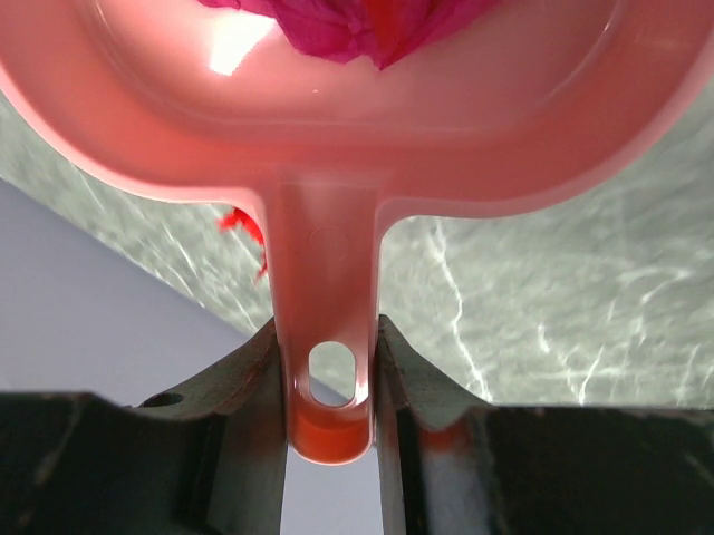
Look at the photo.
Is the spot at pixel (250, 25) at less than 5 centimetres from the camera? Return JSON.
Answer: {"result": false}
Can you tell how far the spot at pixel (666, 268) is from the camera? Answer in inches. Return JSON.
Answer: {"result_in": 6.5}
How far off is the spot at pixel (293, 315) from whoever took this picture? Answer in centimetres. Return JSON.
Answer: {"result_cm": 11.1}
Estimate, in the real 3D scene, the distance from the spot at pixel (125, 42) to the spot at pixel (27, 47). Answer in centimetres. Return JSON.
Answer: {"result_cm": 2.2}
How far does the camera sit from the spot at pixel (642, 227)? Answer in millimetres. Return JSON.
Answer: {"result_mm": 153}
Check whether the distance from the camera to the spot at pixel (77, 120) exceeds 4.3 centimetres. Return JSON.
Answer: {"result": true}
